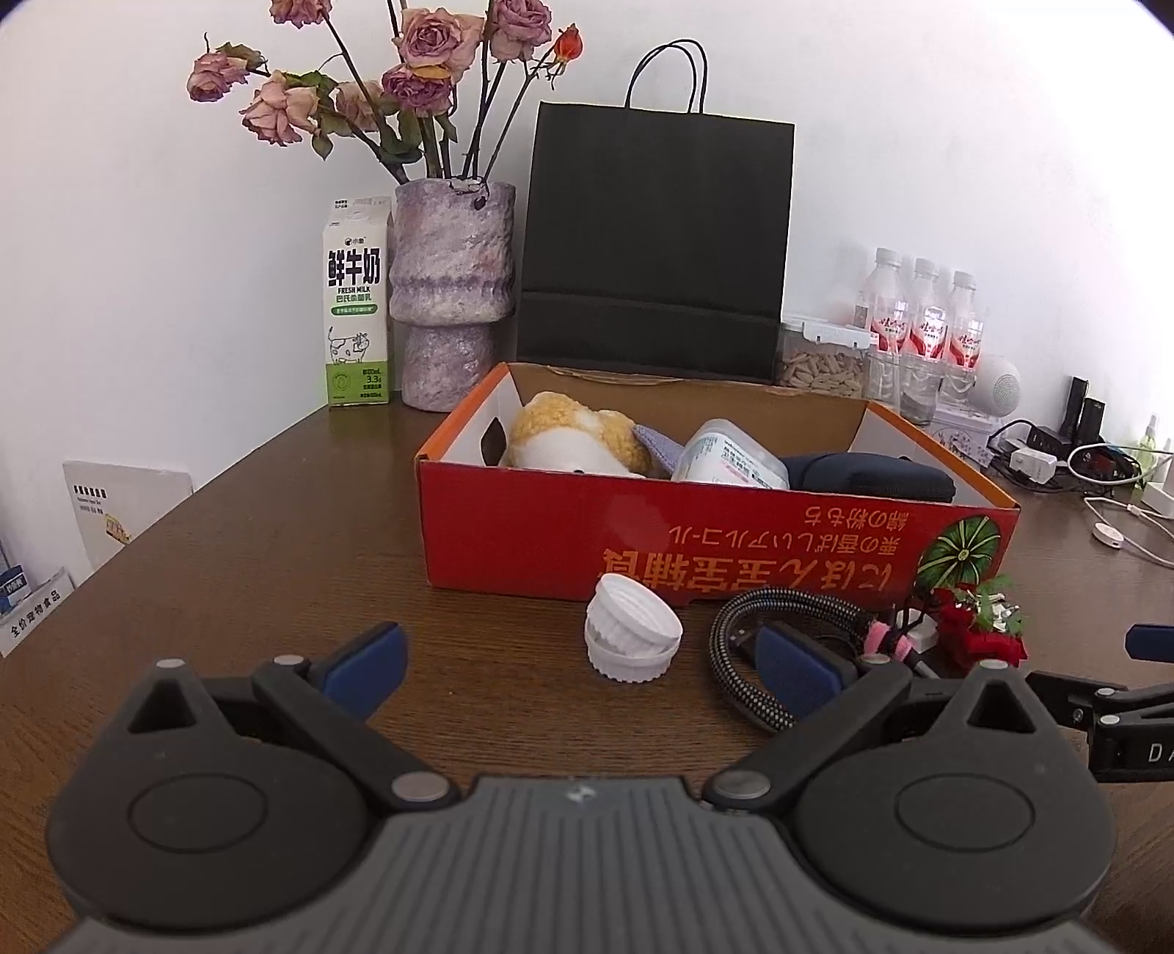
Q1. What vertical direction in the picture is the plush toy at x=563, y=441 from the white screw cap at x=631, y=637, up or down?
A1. Up

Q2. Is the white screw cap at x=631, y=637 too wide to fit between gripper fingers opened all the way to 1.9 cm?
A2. Yes

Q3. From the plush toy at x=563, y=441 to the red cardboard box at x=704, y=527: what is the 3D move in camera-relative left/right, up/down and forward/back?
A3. 6.7 cm to the right / 4.5 cm down / 7.3 cm back

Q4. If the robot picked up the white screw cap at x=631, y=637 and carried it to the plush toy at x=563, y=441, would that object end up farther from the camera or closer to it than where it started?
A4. Farther

